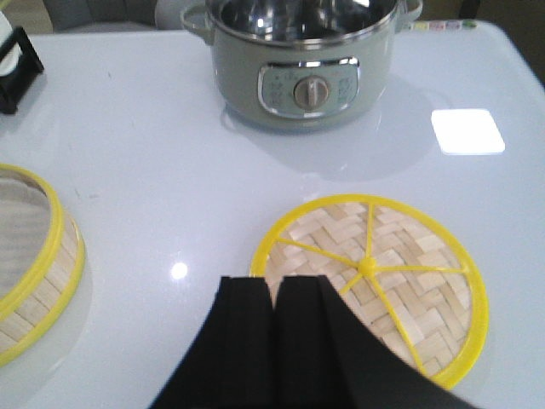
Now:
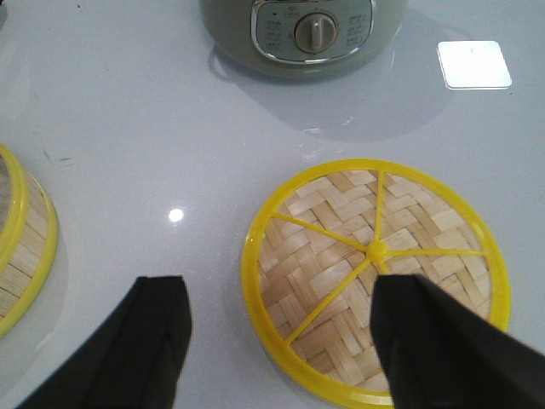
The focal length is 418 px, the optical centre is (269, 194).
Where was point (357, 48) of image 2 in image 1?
[347, 104]
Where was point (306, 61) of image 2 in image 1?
[304, 116]
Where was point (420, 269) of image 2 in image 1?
[406, 283]
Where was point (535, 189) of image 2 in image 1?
[508, 221]
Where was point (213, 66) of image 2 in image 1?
[224, 121]
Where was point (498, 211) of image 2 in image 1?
[476, 239]
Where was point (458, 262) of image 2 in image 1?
[440, 278]
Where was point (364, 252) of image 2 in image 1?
[356, 268]
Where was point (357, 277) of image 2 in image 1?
[350, 289]
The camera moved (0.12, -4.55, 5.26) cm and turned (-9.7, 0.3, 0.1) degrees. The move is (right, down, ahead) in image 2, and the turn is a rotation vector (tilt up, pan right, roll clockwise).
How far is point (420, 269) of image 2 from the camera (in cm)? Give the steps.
In image 1: (406, 283)
Lens distortion: small
Without the rotation = (406, 283) rotated by (9.7, -0.3, -0.1) degrees = (401, 211)
Parallax in y = 211 − 269 = -58 px
Pixels from centre = 211 − 194 = 17 px
Depth = (focal length × move down − pixels from centre × move ahead) ÷ parallax = (418 × (-4.55) − 17 × 5.26) ÷ (-58) = (-1901.9 − 89.42) ÷ (-58) = -1991.32 ÷ (-58) = 34.3 cm
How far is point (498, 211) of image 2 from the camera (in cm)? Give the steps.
In image 1: (476, 239)
Lens distortion: small
Without the rotation = (476, 239) rotated by (9.7, -0.3, -0.1) degrees = (473, 168)
Parallax in y = 168 − 211 = -43 px
Pixels from centre = 168 − 194 = -26 px
Depth = (focal length × move down − pixels from centre × move ahead) ÷ parallax = (418 × (-4.55) − (-26) × 5.26) ÷ (-43) = (-1901.9 − (-136.76)) ÷ (-43) = -1765.14 ÷ (-43) = 41.0 cm
